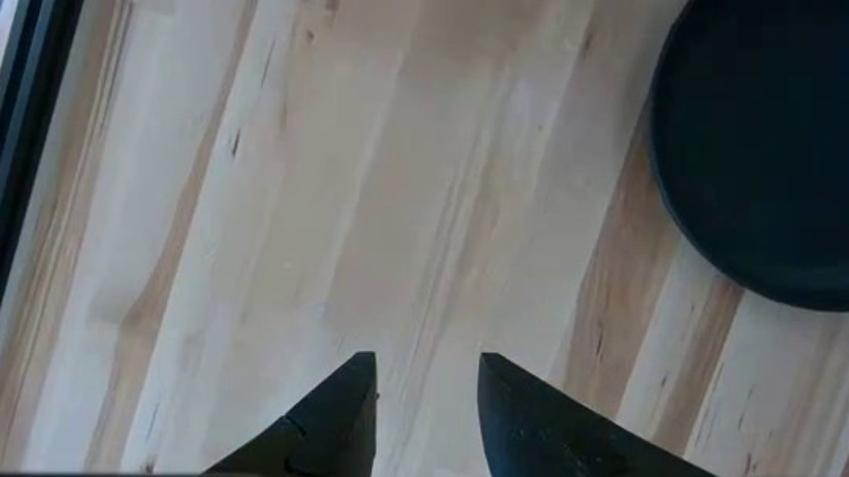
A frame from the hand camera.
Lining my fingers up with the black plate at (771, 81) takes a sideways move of 19.6 cm right.
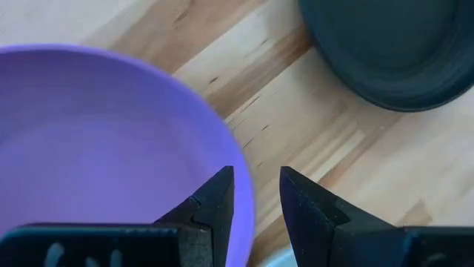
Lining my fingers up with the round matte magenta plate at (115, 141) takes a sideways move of 8.6 cm left.
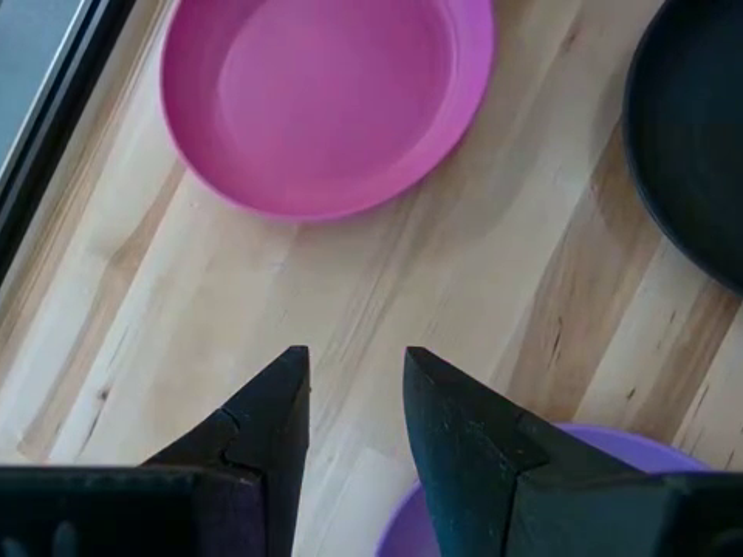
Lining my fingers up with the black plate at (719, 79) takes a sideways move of 19.1 cm right.
